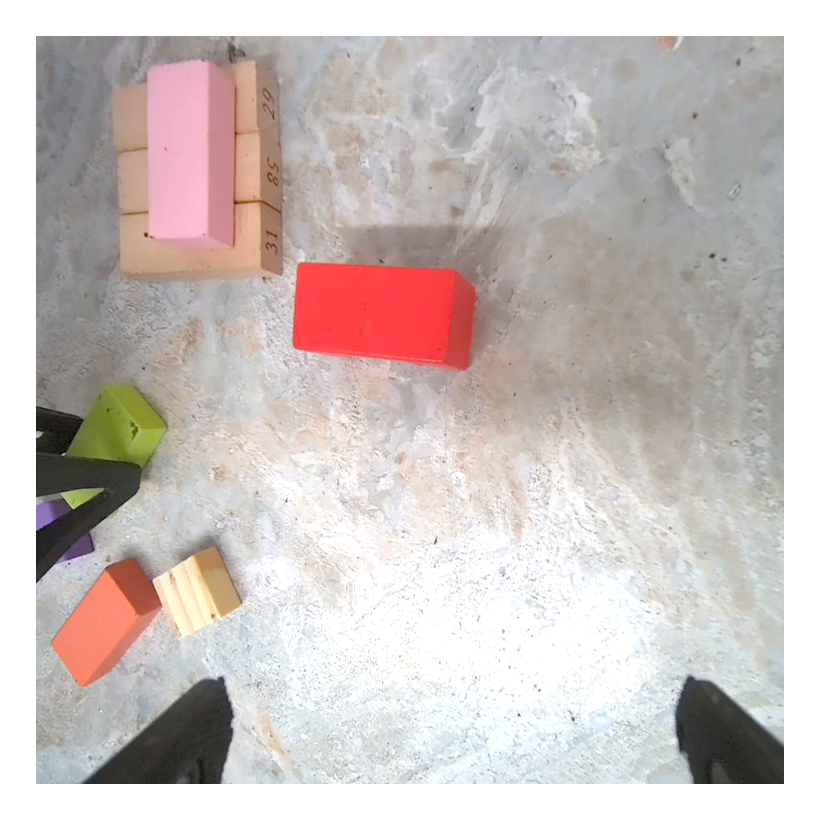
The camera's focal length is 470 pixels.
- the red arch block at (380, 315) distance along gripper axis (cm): 10.1
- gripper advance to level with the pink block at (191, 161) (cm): 14.5
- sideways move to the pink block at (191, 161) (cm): left by 9.8
